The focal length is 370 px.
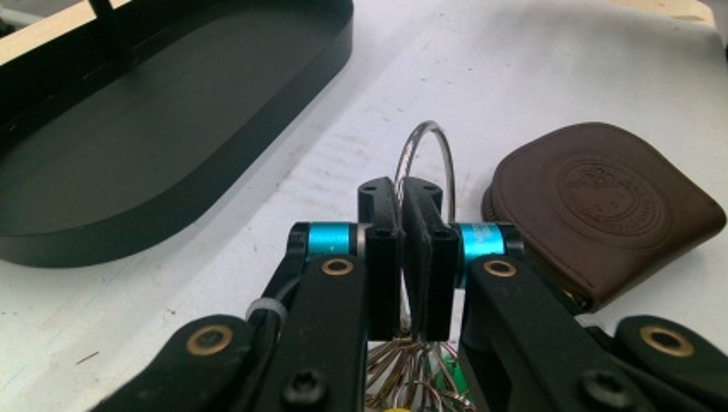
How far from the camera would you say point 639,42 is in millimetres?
335

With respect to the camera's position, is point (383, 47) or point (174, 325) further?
point (383, 47)

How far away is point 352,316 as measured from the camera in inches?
2.39

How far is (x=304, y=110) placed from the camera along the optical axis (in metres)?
0.254

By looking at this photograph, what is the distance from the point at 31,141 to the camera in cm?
22.2

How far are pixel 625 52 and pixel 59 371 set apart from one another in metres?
0.443

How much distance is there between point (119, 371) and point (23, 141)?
16.6 cm

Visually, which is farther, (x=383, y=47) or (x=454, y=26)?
(x=454, y=26)

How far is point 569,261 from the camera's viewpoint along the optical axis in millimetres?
160

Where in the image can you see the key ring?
(423, 162)

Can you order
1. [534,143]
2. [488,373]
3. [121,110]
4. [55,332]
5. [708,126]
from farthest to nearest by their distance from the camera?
[708,126]
[121,110]
[534,143]
[55,332]
[488,373]

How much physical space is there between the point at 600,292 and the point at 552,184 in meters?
0.057

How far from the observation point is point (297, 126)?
0.798 feet

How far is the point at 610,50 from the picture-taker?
0.324 metres

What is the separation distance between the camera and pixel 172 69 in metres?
0.273

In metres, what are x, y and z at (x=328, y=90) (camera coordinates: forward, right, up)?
(0.269, -0.024, 0.083)

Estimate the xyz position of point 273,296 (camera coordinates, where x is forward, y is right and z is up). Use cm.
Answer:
(7.3, -1.7, -1.8)

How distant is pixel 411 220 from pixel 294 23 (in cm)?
28.8
